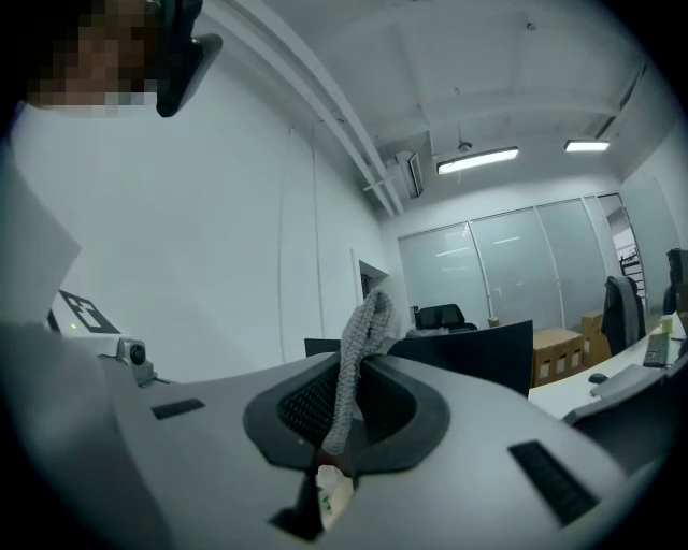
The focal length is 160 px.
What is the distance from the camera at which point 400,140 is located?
197.9 centimetres

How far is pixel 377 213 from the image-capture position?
2915 millimetres

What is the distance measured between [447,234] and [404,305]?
131.0cm

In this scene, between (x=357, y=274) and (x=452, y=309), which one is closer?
(x=452, y=309)

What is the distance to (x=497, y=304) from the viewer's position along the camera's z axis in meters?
1.801

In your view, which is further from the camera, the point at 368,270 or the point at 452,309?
the point at 368,270

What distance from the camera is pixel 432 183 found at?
2.476 metres

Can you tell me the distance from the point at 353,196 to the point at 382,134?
3.510ft

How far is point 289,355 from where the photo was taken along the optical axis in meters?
0.742

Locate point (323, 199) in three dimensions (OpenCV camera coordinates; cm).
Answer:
(-21.3, -64.4, 133.6)

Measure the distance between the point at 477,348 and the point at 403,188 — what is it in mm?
2679

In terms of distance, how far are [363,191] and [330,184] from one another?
1.194 metres

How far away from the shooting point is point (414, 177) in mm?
2144

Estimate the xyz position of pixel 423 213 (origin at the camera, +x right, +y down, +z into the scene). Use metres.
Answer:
(1.270, -1.016, 2.520)

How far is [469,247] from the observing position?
6.901 feet

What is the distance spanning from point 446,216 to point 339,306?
2314 millimetres

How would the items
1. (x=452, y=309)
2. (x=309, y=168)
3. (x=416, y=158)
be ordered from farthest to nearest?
1. (x=416, y=158)
2. (x=309, y=168)
3. (x=452, y=309)

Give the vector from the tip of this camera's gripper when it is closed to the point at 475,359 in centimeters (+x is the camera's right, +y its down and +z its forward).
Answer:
(29.3, 13.9, 17.8)

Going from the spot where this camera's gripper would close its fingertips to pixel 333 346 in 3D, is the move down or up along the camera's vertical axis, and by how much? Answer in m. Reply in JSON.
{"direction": "down", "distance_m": 0.157}

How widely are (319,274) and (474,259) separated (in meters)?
2.274

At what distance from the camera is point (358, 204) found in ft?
6.951

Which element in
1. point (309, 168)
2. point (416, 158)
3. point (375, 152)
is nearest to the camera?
point (309, 168)

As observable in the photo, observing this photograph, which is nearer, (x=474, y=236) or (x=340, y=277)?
(x=340, y=277)

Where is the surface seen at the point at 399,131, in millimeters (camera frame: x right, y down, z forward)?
(738, -2027, 1837)

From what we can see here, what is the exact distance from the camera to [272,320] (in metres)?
0.712

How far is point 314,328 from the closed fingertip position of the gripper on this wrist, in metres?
0.897

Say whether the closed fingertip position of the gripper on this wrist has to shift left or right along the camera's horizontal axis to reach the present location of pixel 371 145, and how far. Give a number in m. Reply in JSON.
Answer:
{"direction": "right", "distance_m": 0.245}
